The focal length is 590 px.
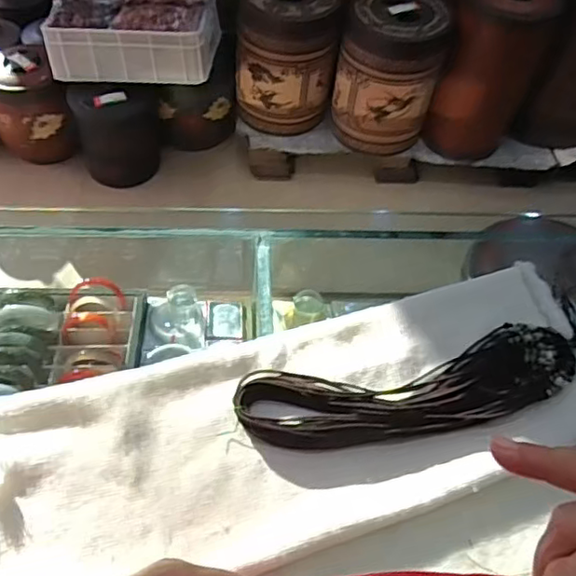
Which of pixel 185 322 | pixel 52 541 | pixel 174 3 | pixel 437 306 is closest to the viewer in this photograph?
pixel 52 541

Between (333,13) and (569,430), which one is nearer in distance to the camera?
(569,430)

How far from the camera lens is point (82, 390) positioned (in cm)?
53.7

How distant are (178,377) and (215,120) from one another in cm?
148.9

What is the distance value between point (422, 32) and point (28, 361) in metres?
1.354

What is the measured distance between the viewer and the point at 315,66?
5.534 ft

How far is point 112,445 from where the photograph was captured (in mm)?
510

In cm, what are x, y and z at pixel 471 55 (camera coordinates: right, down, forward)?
(52.0, -66.2, 168.9)

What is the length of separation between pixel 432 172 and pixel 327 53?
54.3 centimetres

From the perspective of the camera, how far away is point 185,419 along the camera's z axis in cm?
52.8

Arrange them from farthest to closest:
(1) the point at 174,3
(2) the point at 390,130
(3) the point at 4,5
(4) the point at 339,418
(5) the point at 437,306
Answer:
(3) the point at 4,5, (2) the point at 390,130, (1) the point at 174,3, (5) the point at 437,306, (4) the point at 339,418

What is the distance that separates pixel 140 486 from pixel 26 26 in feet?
6.291

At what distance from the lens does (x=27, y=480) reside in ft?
1.587

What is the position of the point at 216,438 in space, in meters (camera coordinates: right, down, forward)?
(-0.063, 0.133, 0.523)

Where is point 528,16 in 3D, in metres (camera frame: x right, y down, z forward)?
(0.638, -0.721, 1.580)

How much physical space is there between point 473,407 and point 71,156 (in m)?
1.652

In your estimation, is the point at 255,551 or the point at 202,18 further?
the point at 202,18

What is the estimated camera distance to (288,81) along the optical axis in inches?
66.71

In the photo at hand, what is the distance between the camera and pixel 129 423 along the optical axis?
52.2 cm

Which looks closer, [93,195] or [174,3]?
[174,3]

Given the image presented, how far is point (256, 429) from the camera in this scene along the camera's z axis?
20.42 inches

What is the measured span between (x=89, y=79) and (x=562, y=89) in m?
1.391

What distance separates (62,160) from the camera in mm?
1861
